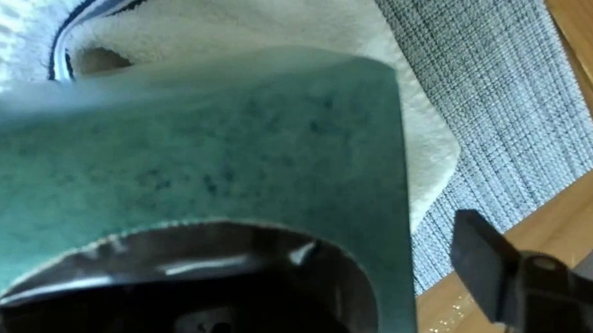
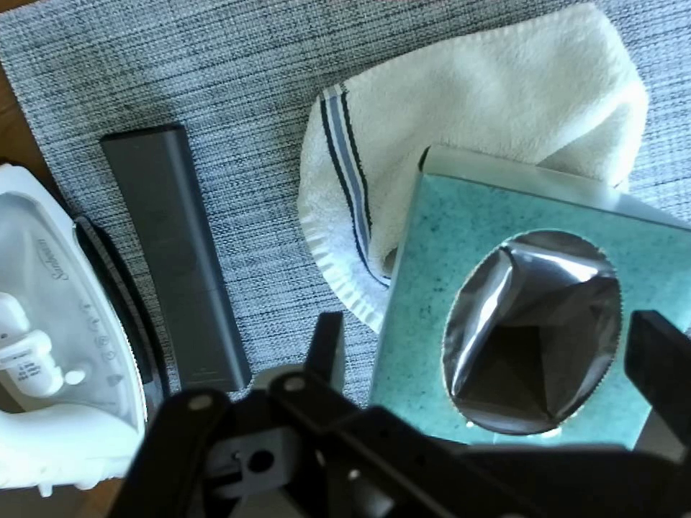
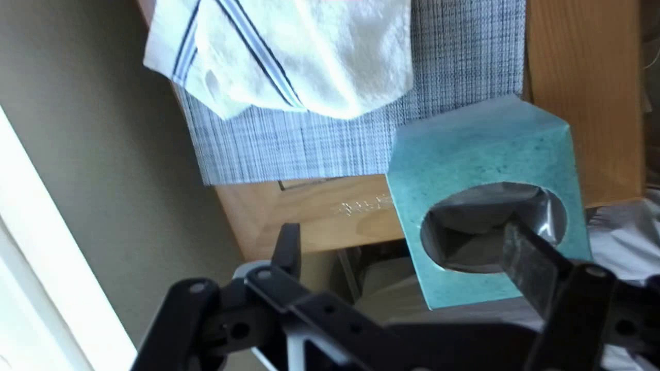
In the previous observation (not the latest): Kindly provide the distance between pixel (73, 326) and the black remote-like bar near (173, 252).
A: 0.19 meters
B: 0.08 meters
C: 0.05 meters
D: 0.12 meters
B
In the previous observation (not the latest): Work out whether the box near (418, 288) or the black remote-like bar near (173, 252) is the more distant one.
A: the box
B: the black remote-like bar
B
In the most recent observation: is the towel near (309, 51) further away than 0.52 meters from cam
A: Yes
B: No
B
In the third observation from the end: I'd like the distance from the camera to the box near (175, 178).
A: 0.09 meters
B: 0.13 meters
A
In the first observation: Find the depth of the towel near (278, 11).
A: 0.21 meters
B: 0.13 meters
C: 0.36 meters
A
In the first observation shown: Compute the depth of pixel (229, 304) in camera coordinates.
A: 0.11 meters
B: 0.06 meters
A
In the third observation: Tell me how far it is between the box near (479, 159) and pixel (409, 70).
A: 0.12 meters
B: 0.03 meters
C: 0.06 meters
A
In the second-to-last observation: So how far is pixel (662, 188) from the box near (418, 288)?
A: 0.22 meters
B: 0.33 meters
A
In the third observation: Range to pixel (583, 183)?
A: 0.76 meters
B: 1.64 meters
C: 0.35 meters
C
